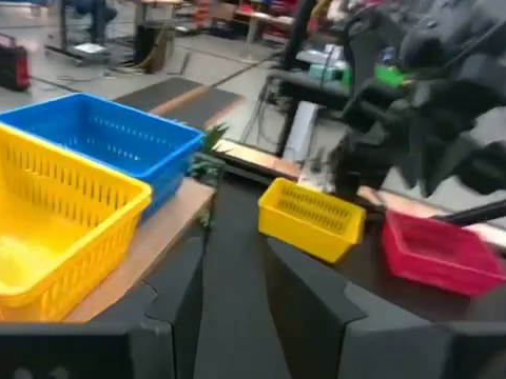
After the wrist spins the camera 360 degrees about its viewing axis, where does the blue basket @ (138,142) appear, right or left? left
Does moving the blue basket @ (138,142) to the image centre require decreasing its x-coordinate? no
